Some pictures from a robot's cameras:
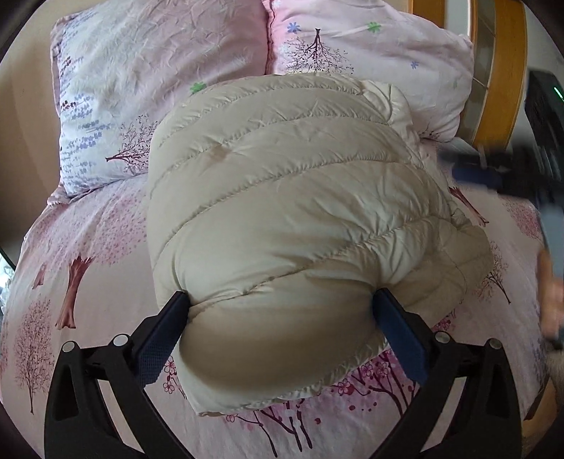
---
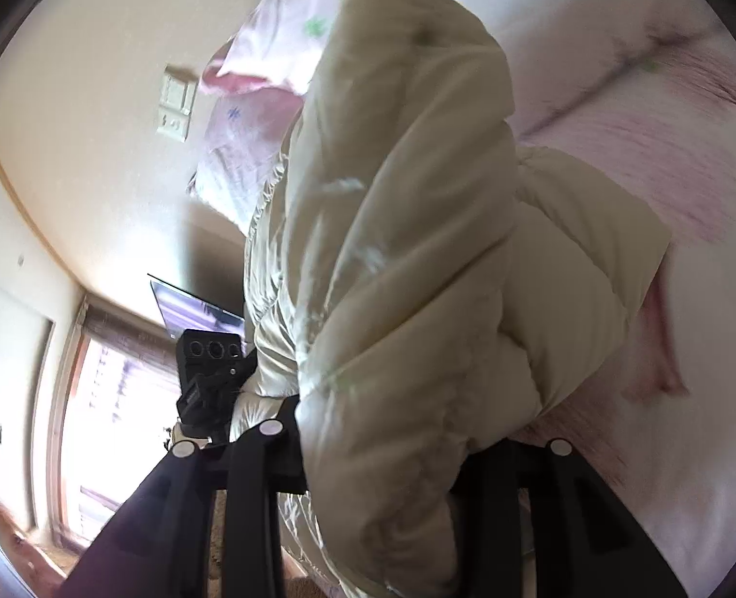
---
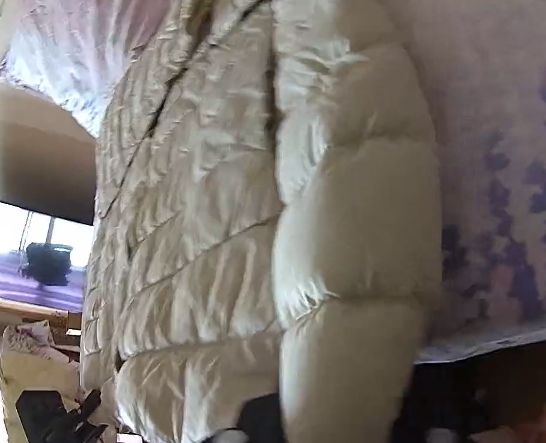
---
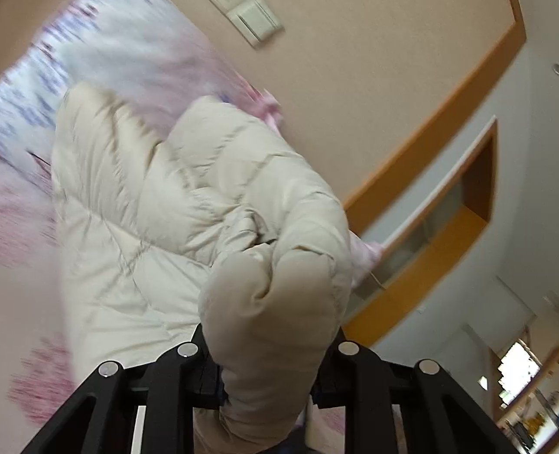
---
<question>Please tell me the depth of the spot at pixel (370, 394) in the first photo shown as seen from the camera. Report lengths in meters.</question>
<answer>0.114 metres</answer>
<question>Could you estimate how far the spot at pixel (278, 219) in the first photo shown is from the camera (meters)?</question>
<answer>0.100 metres</answer>
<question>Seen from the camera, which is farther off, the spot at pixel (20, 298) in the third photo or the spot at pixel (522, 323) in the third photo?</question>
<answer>the spot at pixel (20, 298) in the third photo</answer>
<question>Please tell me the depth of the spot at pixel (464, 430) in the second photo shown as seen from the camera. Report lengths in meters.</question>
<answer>0.066 metres</answer>
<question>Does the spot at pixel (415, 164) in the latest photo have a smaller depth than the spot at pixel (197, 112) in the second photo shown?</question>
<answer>no</answer>
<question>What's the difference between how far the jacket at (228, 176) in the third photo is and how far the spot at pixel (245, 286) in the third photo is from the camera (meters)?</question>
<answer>0.039 metres</answer>
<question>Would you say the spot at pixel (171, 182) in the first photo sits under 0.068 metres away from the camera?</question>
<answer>no</answer>
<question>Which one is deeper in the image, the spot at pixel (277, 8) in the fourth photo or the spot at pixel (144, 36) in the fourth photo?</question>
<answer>the spot at pixel (277, 8) in the fourth photo</answer>
